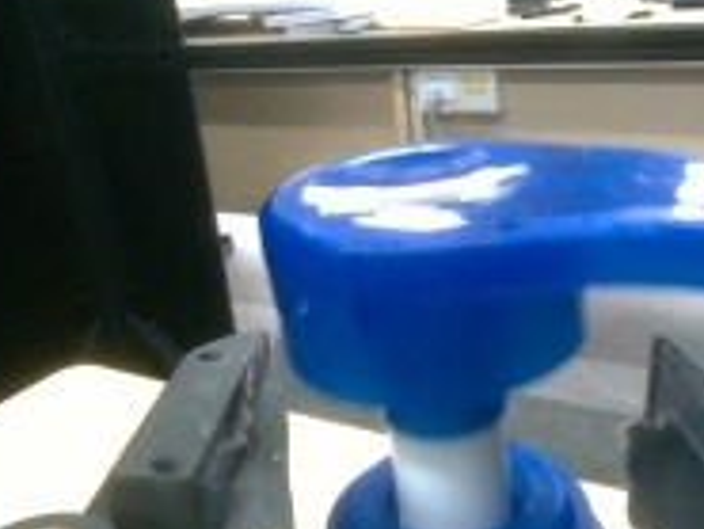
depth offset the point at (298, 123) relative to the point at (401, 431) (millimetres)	1775
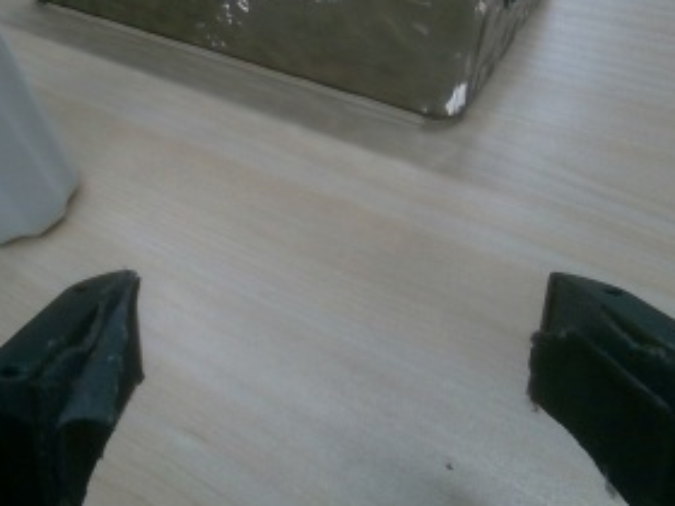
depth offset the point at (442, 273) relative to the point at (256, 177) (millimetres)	-29
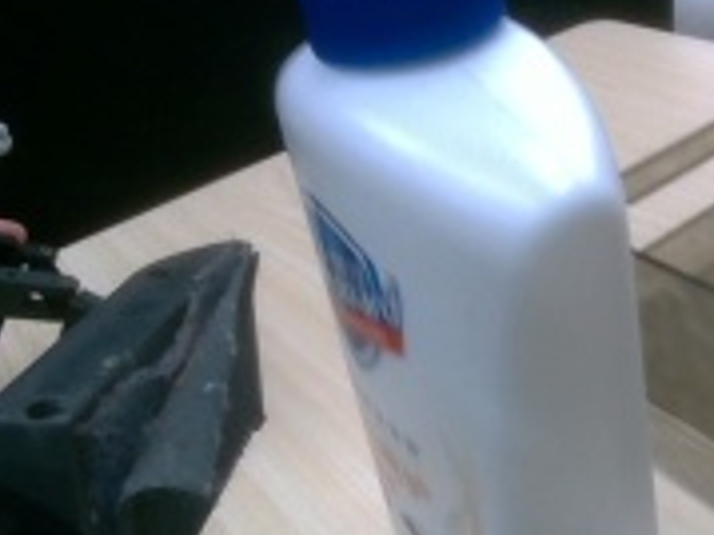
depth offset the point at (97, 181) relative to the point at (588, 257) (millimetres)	1229
